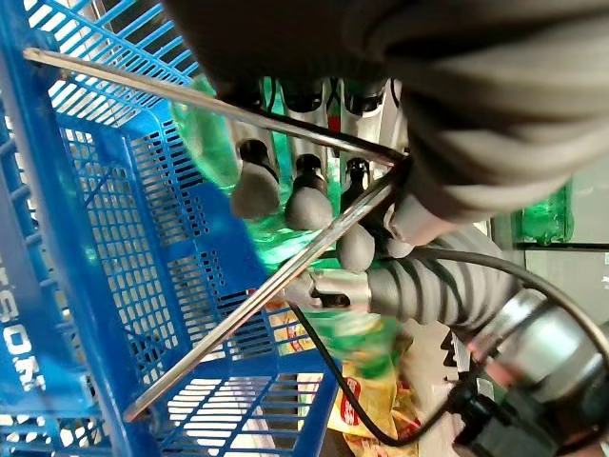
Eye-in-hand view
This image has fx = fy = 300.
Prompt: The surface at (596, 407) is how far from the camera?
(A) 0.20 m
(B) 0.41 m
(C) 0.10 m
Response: (A) 0.20 m

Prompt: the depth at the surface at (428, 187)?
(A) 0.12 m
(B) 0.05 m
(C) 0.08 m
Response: (C) 0.08 m

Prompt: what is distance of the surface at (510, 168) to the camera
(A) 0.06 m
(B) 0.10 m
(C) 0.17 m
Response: (A) 0.06 m

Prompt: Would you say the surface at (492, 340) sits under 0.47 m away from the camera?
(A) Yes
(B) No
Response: (A) Yes

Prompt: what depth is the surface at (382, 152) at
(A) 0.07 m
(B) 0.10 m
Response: (B) 0.10 m

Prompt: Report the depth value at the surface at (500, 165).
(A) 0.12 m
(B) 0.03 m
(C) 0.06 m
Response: (C) 0.06 m

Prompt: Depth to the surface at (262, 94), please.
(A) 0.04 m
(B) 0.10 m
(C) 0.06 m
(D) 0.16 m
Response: (B) 0.10 m

